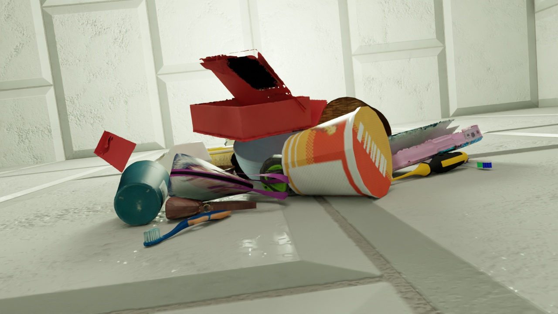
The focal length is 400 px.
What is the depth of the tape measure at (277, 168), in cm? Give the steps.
Edges: (274, 154), (290, 196)
True size parallel to the image plane ≈ 6.8 cm
Apparent size = √((290 - 274)² + (196 - 154)²) = 45 px
Distance from the camera = focal length × true size / apparent size = 400 × 6.8 / 45 = 60.4 cm
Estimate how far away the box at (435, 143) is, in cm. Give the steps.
Edges: (392, 155), (478, 126)
True size parallel to the image plane ≈ 16.6 cm
Apparent size = √((478 - 392)² + (155 - 126)²) = 91 px
Distance from the camera = focal length × true size / apparent size = 400 × 16.6 / 91 = 73.0 cm
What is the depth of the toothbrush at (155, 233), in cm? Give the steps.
Edges: (143, 244), (231, 211)
True size parallel to the image plane ≈ 11.1 cm
Apparent size = √((231 - 143)² + (244 - 211)²) = 94 px
Distance from the camera = focal length × true size / apparent size = 400 × 11.1 / 94 = 47.2 cm
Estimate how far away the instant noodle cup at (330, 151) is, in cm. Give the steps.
Edges: (282, 151), (391, 152)
True size parallel to the image plane ≈ 15.7 cm
Apparent size = √((391 - 282)² + (152 - 151)²) = 109 px
Distance from the camera = focal length × true size / apparent size = 400 × 15.7 / 109 = 57.6 cm
